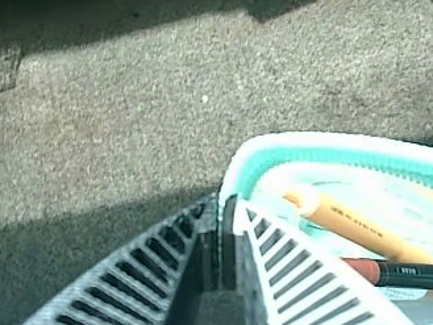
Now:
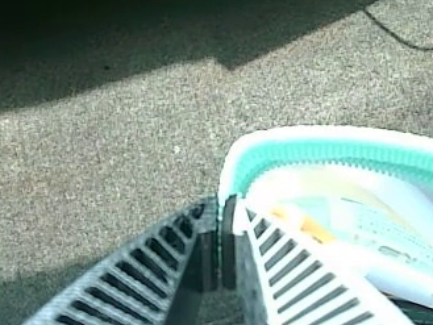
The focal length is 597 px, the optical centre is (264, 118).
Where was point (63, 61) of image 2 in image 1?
[94, 5]
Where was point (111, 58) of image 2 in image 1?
[141, 5]
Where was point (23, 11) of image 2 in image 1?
out of view
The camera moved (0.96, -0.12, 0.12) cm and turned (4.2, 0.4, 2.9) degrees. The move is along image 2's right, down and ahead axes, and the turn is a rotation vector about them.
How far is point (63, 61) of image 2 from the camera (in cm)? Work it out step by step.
Same point in image 1: (94, 5)
Lens distortion: small
With the camera's turn undone = (94, 5) rotated by (-4.2, -0.4, -2.9) degrees = (87, 58)
Parallax in x = 87 − 63 = 24 px
Pixels from centre = 87 − 264 = -177 px
Depth = (focal length × move right − pixels from centre × move ahead) / parallax = (597 × 0.96 − (-177) × 0.12) / 24 = (573.12 − (-21.24)) / 24 = 594.36 / 24 = 24.8 cm
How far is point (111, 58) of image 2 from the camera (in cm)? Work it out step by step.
Same point in image 1: (141, 5)
Lens distortion: small
With the camera's turn undone = (141, 5) rotated by (-4.2, -0.4, -2.9) degrees = (134, 56)
Parallax in x = 134 − 111 = 23 px
Pixels from centre = 134 − 264 = -130 px
Depth = (focal length × move right − pixels from centre × move ahead) / parallax = (597 × 0.96 − (-130) × 0.12) / 23 = (573.12 − (-15.6)) / 23 = 588.72 / 23 = 25.6 cm
